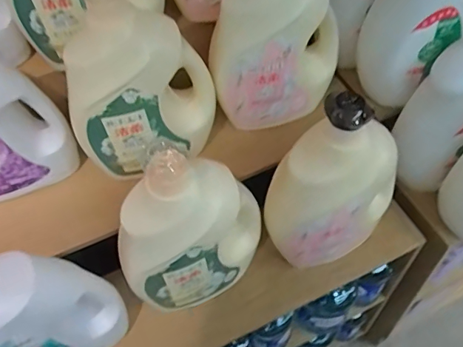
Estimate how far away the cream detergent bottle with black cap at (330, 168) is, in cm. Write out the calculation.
Opposite edges: (380, 122), (283, 257)
True size ≈ 25.5 cm
Size in pixels = √((380 - 283)² + (257 - 122)²) = 166 px
Focal length ≈ 440 px
Depth = focal length × true size / size in pixels = 440 × 25.5 / 166 = 67.6 cm
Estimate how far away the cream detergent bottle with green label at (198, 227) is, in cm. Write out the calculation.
Opposite edges: (169, 142), (169, 311)
True size ≈ 25.0 cm
Size in pixels = 311 - 142 = 169 px
Depth = focal length × true size / size in pixels = 440 × 25.0 / 169 = 65.1 cm
